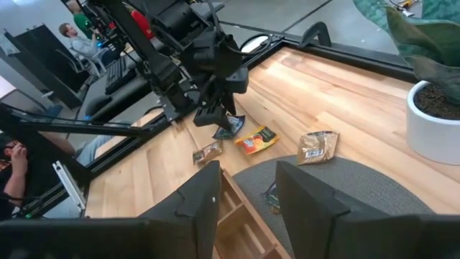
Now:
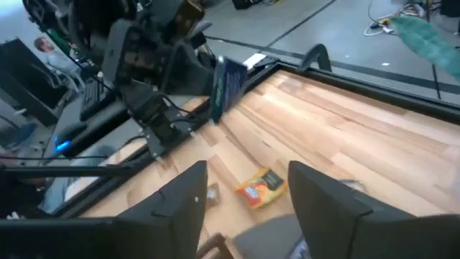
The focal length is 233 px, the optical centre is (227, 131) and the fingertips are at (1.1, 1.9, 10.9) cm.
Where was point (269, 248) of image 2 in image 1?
[258, 181]
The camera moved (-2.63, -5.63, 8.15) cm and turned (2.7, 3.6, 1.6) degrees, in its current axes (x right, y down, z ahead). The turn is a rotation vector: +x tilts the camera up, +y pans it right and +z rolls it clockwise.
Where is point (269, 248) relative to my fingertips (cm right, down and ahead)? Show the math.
Match in image 1: (258, 181)
Lens distortion: small
Corrected for the turn = (258, 181) rotated by (-2.7, -3.6, -1.6) degrees = (245, 192)
Disparity in y = 192 − 248 = -56 px
Pixels from centre = 192 − 131 = 61 px
Depth = (focal length × move down − pixels from centre × move ahead) ÷ disparity = (233 × (-5.63) − 61 × 8.15) ÷ (-56) = (-1311.79 − 497.15) ÷ (-56) = -1808.94 ÷ (-56) = 32.3 cm
Right of the camera ≈ 5.9 cm
Down from the camera ≈ 16.4 cm
From the fingertips = (right, down, depth) − fingertips = (5.9, 16.4, 32.3) − (1.1, 1.9, 10.9) = (4.8, 14.5, 21.4) cm
If I closed now, would that point be between the fingertips? no
